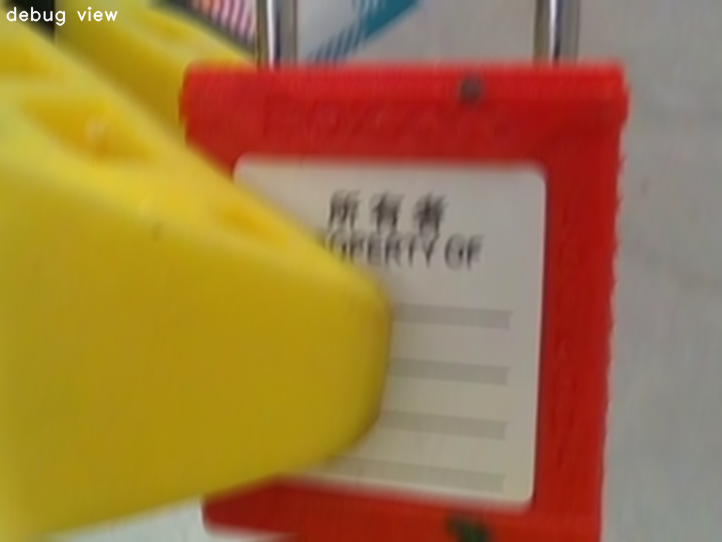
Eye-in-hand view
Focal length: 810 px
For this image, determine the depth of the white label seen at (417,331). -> Around 2.8 inches.
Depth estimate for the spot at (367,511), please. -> It's about 2.9 inches away.
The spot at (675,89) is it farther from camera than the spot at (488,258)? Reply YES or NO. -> YES
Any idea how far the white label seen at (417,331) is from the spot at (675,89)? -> 18.4 inches or so.
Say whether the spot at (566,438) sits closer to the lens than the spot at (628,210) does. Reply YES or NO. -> YES
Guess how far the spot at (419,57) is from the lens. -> The depth is 24.5 inches.
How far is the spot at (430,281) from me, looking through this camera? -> It's 2.7 inches away.
